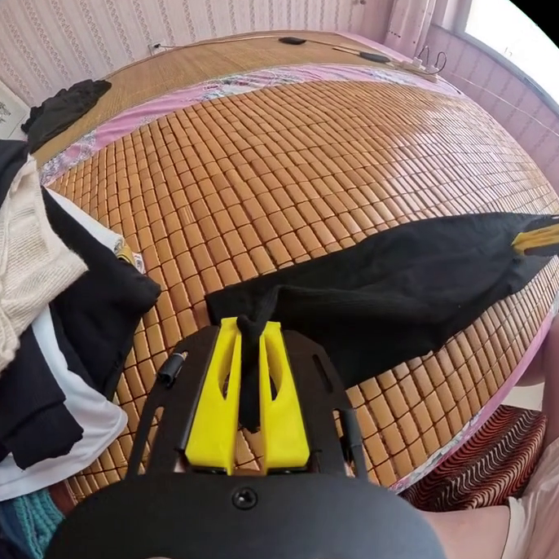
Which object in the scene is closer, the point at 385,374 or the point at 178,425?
the point at 178,425

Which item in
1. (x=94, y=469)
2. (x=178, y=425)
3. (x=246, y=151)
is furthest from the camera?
(x=246, y=151)

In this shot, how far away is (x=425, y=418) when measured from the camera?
173mm

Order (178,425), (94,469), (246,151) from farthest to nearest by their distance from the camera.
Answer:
(246,151), (94,469), (178,425)

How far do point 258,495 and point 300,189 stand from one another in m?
0.28

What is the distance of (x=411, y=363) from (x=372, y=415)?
62mm

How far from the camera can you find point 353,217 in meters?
0.24

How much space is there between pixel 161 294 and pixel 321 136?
0.951ft

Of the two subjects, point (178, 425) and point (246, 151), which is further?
point (246, 151)

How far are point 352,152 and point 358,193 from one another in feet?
0.23

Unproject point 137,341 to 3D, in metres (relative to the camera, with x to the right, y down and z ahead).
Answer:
(-0.153, 0.063, 0.209)

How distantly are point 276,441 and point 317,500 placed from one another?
0.076ft

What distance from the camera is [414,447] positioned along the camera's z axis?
0.540ft

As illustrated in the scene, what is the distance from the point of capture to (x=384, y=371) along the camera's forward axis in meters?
0.19

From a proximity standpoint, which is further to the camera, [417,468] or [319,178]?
[319,178]

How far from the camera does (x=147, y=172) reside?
0.29 metres

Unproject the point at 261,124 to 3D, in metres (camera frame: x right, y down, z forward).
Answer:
(-0.020, -0.236, 0.308)

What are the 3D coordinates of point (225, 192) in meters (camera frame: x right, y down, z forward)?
(-0.065, -0.109, 0.273)

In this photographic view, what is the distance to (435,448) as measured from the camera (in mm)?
161

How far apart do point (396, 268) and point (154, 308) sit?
25.3cm

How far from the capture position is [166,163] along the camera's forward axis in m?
0.30

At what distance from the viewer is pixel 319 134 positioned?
0.29 metres

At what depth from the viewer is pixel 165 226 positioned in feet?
0.85
